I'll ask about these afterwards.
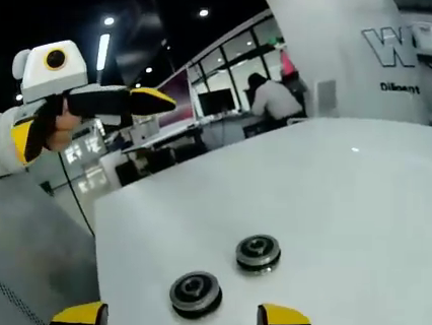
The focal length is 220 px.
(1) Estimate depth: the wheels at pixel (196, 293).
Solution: It's about 14.0 cm away.
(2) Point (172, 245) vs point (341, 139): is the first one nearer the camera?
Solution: Yes
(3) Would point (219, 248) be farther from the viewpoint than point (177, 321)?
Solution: Yes
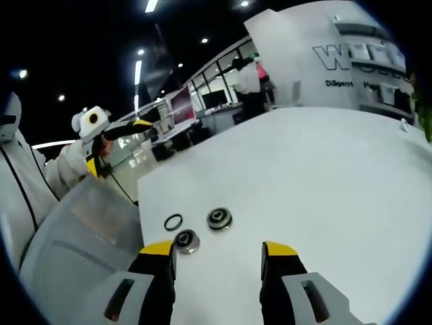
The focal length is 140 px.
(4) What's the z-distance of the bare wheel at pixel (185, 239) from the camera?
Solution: Maybe 20.1 cm.
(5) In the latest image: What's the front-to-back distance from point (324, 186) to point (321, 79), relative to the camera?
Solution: 113.0 cm more distance.
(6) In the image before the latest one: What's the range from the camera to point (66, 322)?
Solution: Maybe 5.4 cm.
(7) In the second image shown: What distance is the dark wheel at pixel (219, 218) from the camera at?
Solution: Roughly 22.0 cm.
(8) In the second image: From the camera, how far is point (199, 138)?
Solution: Approximately 302.5 cm.
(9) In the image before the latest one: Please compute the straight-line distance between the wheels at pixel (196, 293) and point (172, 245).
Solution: About 11.9 cm, straight-line.
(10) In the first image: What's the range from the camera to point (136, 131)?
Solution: The depth is 448.7 cm.
